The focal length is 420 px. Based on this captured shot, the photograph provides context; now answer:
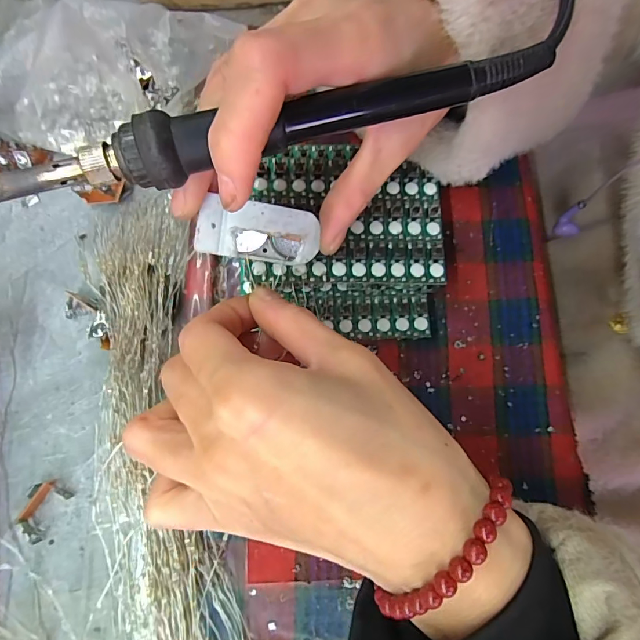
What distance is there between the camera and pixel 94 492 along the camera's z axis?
0.669 ft

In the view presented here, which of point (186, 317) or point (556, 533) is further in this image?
point (186, 317)

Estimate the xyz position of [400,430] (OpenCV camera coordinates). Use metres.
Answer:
(0.023, 0.032, 0.121)

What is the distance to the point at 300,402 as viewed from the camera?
0.379 ft

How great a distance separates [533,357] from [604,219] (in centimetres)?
18.4

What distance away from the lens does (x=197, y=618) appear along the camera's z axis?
0.185m

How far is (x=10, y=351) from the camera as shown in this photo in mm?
218

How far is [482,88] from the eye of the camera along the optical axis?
0.141m

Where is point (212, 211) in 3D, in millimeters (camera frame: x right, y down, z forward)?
(-42, -42, 163)

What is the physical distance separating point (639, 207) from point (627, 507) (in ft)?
0.735

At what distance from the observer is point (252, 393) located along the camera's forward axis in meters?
0.114

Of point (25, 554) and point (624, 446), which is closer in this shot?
point (25, 554)

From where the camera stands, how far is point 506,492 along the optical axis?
120 millimetres

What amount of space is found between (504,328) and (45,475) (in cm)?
24.6

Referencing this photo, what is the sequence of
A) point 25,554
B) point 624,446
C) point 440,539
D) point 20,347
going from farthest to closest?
point 624,446, point 20,347, point 25,554, point 440,539

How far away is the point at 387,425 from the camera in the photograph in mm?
121

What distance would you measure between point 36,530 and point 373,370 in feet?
0.601

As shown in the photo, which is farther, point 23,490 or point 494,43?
point 23,490

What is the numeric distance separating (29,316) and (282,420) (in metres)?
0.184

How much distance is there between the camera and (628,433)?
29.9cm

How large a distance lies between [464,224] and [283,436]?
0.587 ft

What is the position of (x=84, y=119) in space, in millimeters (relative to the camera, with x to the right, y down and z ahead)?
(-138, -118, 246)

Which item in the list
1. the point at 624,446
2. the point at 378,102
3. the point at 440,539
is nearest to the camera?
the point at 440,539
